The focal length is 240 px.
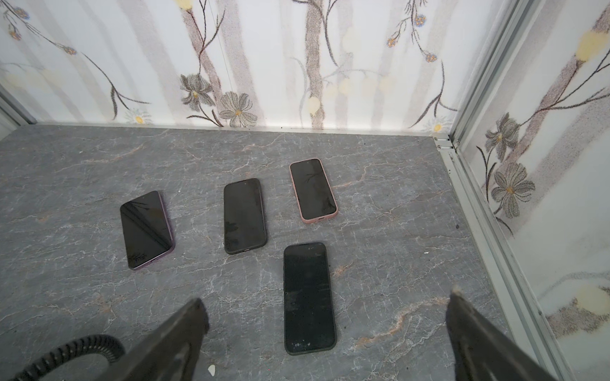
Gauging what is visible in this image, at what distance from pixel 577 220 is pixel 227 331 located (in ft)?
1.76

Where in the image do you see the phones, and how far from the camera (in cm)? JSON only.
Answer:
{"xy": [244, 216], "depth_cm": 47.6}

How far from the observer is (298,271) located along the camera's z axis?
0.40m

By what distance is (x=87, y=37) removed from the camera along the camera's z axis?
0.56 meters

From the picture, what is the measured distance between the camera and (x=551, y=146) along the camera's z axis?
1.189ft

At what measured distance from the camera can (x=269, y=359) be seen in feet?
1.14

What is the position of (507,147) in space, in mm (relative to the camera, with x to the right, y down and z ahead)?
(417, -82, 458)

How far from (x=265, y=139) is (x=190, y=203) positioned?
22.5 cm

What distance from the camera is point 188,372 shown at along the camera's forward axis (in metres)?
0.09

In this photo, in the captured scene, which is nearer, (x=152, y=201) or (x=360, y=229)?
(x=360, y=229)

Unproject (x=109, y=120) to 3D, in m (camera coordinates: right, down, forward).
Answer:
(-0.548, -0.189, 0.717)

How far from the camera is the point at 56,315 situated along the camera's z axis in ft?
1.32

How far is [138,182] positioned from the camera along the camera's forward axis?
0.55 m

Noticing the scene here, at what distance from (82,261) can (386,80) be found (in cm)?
68.7

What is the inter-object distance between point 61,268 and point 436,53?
81.0 cm

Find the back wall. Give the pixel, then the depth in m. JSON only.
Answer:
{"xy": [270, 45], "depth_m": 0.529}

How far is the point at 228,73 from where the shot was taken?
1.922 ft

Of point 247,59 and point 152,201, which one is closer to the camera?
point 152,201

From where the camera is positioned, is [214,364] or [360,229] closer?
[214,364]
